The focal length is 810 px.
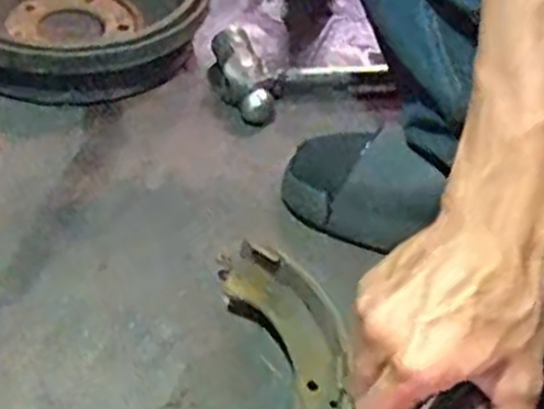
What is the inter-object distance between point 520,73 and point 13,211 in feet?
1.392

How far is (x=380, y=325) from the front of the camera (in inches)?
16.83

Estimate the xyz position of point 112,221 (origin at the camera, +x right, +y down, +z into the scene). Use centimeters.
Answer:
(-13.6, 1.5, 68.2)

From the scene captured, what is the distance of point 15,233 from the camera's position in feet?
2.124

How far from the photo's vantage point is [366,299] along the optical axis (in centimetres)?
44.3

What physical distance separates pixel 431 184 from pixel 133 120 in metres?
0.291

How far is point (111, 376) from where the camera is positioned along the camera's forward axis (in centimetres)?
56.5

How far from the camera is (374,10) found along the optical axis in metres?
0.638

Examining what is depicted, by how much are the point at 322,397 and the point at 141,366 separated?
0.133 meters

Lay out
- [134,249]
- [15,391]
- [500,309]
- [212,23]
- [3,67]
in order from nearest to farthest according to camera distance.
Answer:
[500,309] → [15,391] → [134,249] → [3,67] → [212,23]

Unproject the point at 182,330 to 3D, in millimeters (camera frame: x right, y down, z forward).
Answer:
(-67, 95, 609)

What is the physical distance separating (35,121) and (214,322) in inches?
11.12

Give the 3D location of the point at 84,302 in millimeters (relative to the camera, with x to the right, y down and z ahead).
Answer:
(-143, 75, 607)

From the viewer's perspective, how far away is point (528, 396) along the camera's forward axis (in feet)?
1.435

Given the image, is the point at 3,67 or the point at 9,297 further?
the point at 3,67

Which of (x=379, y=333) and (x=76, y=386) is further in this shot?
(x=76, y=386)

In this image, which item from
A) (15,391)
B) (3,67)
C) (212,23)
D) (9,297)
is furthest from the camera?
(212,23)

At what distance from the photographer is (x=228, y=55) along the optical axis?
32.28 inches

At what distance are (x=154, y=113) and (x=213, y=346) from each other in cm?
28.3

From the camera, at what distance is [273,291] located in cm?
60.2

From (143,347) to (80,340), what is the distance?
4.6 centimetres

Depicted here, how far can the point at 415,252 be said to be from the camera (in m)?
0.447

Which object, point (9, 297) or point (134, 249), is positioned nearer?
point (9, 297)
